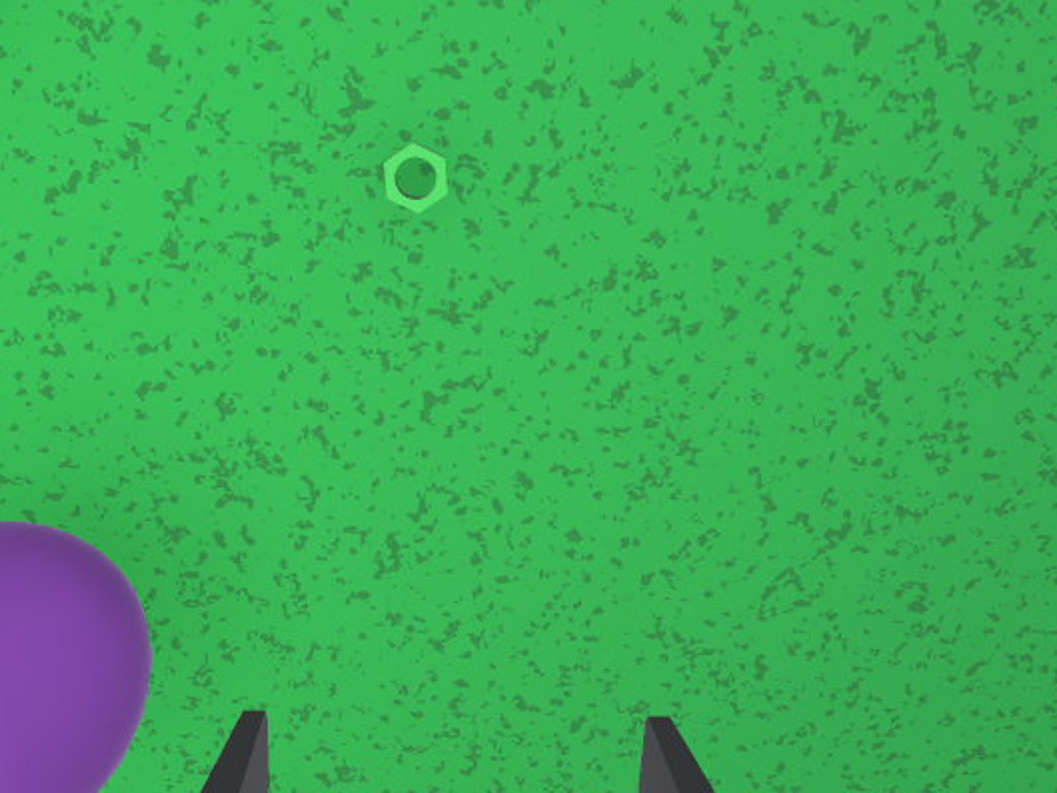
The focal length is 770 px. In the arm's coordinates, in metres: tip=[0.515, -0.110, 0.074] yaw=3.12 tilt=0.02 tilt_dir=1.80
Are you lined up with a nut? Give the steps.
Nut: at (400, 194)
Where the gripper would land: (446, 503)
Gap right in the image ~ -0.013 m
Gap up in the image ~ 0.076 m
Image right, in the arm's axes = (cos(yaw), sin(yaw)) = (cos(3.12), sin(3.12)) = (-1.000, 0.022)
Image up, in the arm's axes = (-sin(yaw), cos(yaw)) = (-0.022, -1.000)
Move = gap right * image right + gap up * image up = -0.013 * (-1.000, 0.022) + 0.076 * (-0.022, -1.000) = (0.011, -0.076) m
New position = tip + move = (0.515, -0.110) + (0.011, -0.076) = (0.526, -0.186) m
Distance to move = sqrt(0.011**2 + (-0.076)**2) = 0.077 m
Lined up (within 0.02 m)? 0.077 >= 0.02, so no
